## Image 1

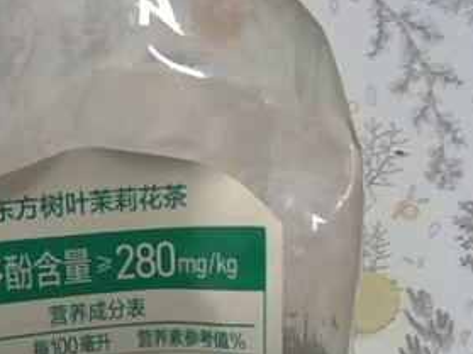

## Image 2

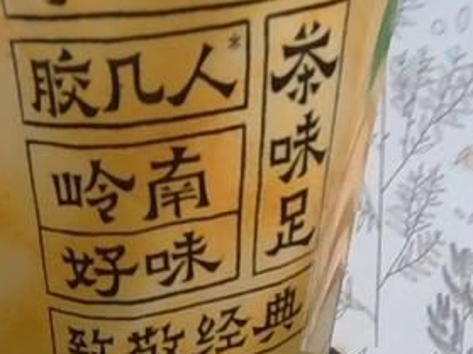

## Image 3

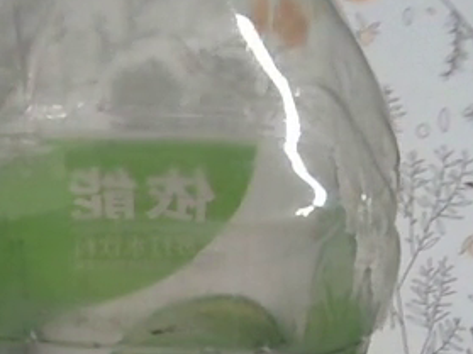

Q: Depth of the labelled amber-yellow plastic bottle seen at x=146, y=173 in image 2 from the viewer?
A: It's about 6.0 centimeters away.
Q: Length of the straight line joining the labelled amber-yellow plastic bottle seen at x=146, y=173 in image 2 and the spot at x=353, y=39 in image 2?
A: My estimate is 2.3 centimeters.
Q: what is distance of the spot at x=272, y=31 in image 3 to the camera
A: The spot at x=272, y=31 in image 3 sits about 35.2 centimeters away.
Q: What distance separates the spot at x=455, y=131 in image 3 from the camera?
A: That's 34.7 centimeters.
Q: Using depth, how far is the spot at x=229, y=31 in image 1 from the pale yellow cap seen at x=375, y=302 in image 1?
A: That's roughly 28.3 centimeters.
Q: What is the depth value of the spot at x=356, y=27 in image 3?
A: The spot at x=356, y=27 in image 3 sits about 35.7 centimeters away.
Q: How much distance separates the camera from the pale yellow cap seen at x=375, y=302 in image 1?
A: Around 33.7 centimeters.
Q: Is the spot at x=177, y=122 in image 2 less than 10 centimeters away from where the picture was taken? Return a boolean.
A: true
